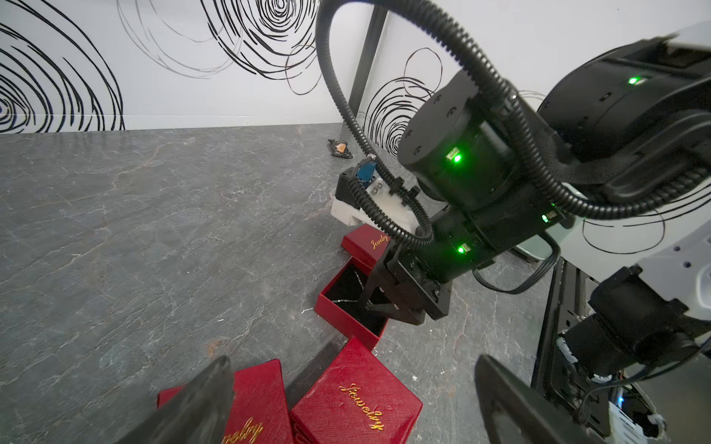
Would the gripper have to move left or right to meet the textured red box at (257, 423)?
left
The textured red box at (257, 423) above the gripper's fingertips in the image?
no
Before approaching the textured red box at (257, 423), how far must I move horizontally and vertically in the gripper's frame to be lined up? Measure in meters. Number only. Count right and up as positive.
(-0.069, -0.113)
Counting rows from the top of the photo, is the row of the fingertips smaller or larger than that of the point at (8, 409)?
smaller
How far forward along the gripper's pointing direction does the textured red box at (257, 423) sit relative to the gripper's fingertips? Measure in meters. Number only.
0.037
